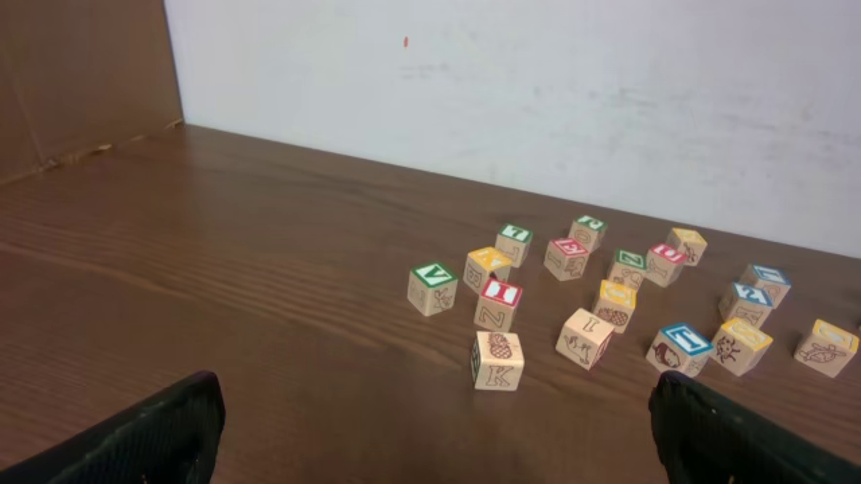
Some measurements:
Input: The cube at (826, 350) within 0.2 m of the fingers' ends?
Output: No.
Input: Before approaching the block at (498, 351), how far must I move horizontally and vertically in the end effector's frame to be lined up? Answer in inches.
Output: Move 1.8 in to the right and 5.0 in down.
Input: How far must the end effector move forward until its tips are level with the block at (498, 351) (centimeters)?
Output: 16.6 cm in the pointing direction.
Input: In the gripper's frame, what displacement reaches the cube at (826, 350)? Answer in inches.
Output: In gripper coordinates, the offset from the fingertips to the cube at (826, 350) is 12.8 in to the right, 6.5 in down and 8.3 in forward.
